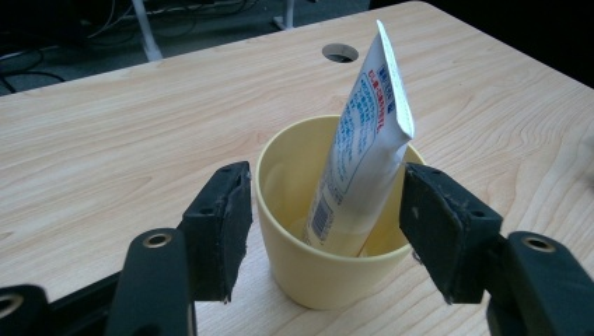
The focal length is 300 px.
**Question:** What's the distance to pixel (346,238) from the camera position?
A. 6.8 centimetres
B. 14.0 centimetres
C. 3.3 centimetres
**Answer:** B

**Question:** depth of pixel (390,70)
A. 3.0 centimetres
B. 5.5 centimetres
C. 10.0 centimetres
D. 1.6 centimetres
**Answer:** C

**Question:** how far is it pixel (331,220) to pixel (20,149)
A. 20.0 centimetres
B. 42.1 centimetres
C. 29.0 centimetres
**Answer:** C

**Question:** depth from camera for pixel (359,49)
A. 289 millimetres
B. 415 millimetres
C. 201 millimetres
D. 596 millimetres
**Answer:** B

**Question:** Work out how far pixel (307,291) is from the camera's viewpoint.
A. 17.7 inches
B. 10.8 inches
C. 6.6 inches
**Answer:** C

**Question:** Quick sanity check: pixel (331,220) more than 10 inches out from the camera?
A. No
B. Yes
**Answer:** A

